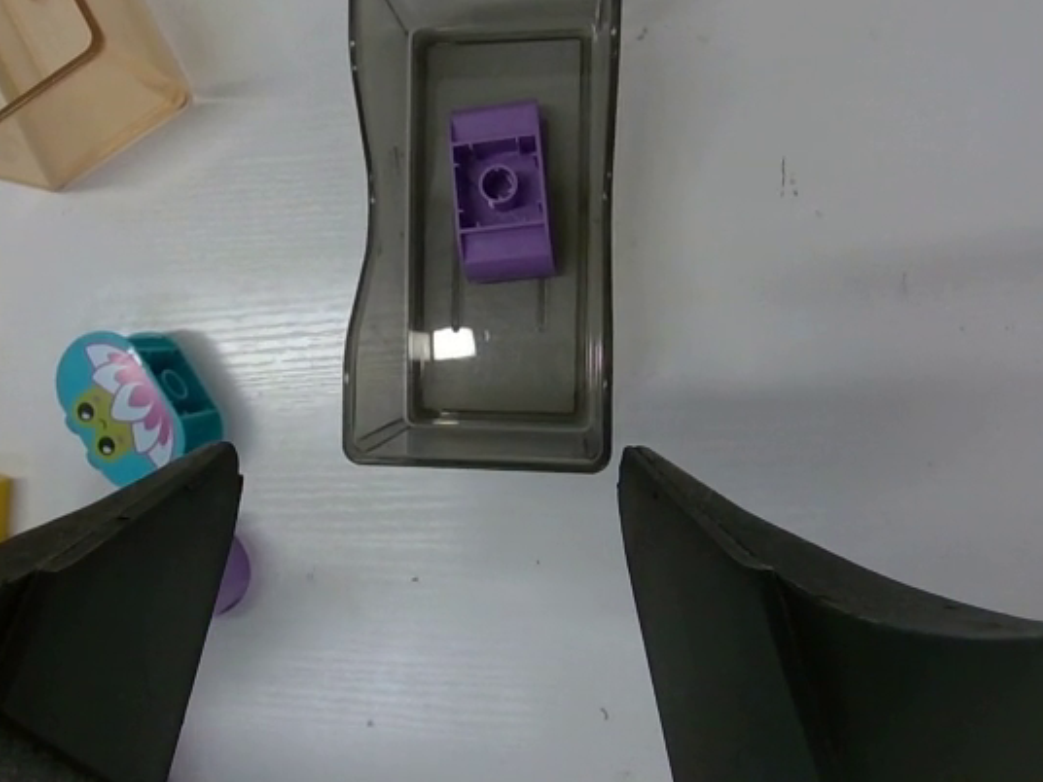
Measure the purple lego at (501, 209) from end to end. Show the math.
Real span ≈ 5.9 cm
Edges: (491, 107), (509, 279)
Span in pixels = √((509 − 491)² + (279 − 107)²) = 173 px
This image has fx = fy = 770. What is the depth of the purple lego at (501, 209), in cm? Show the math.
Depth = focal length × real span / span in pixels = 770 × 5.9 / 173 = 26.3 cm
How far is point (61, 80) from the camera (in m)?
0.244
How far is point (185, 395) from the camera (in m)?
0.292
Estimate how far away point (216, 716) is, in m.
0.312
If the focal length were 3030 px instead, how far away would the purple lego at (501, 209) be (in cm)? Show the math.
Depth = focal length × real span / span in pixels = 3030 × 5.9 / 173 = 103.3 cm
